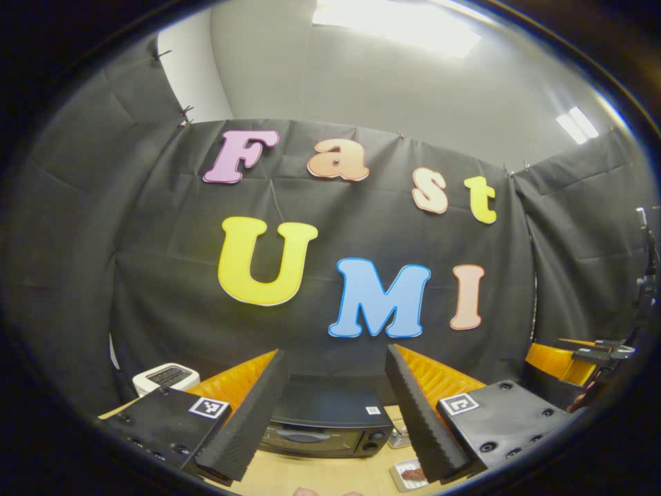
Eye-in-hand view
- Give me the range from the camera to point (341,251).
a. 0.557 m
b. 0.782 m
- b. 0.782 m
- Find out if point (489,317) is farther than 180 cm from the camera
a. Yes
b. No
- b. No
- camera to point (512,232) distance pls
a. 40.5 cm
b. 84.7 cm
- b. 84.7 cm
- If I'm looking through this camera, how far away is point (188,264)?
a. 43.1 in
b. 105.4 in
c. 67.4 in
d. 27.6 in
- d. 27.6 in
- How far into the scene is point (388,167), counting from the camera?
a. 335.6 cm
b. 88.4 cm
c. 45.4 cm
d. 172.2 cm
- b. 88.4 cm
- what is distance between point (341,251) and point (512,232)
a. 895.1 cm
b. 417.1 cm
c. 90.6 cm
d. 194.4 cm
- c. 90.6 cm
